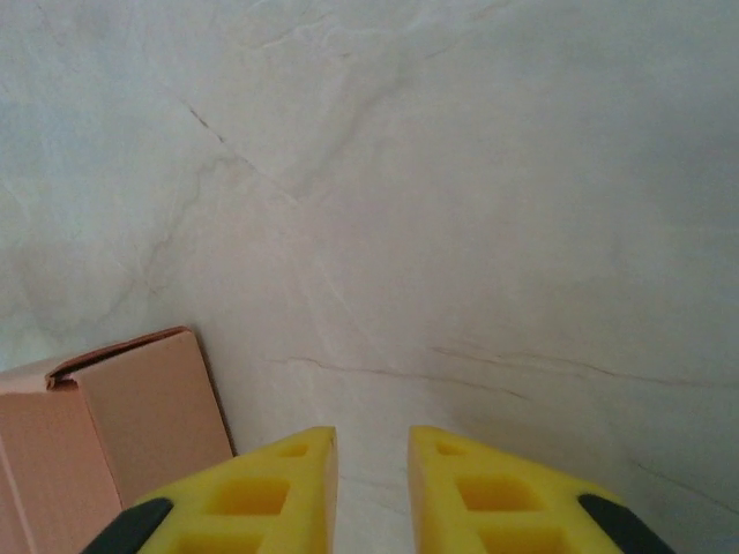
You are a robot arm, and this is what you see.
Q: The point at x=315, y=375 is how far from the point at x=708, y=403? Answer in centimeters.
A: 8.5
Q: is the point at x=140, y=478 behind the point at x=708, y=403 depth-wise
A: yes
Q: Identify whichever of the point at x=441, y=502 and the point at x=424, y=269 lies farther from the camera.
A: point at x=424, y=269
Q: Let me know the depth of the point at x=678, y=306. Answer in centimeters.
A: 7.0
Q: Depth to the point at x=726, y=407, please. Answer in centimeters.
A: 6.9
Q: Determine whether the point at x=315, y=375 is positioned at a distance of less than 7.8cm from the camera.
A: no
